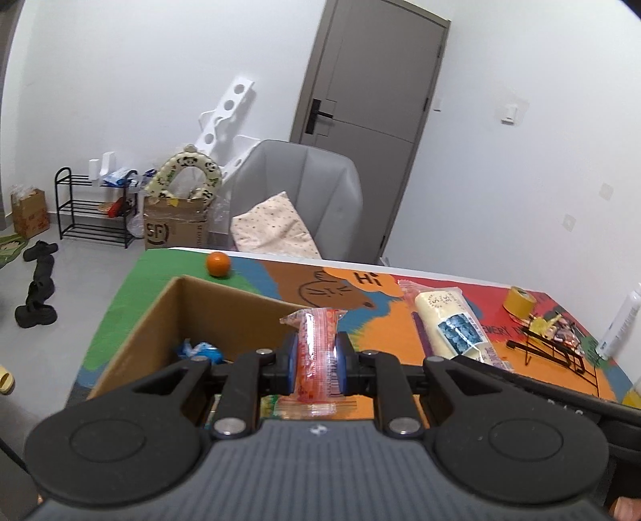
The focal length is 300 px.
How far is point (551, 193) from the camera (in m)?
0.872
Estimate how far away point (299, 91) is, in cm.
164.1
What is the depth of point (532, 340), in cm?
52.0
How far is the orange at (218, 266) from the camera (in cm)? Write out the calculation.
Real size ≈ 4.1 cm
Opposite edges: (218, 251), (218, 277)
Apparent size = 277 - 251 = 26 px
Depth = focal length × real size / apparent size = 300 × 4.1 / 26 = 47.3 cm
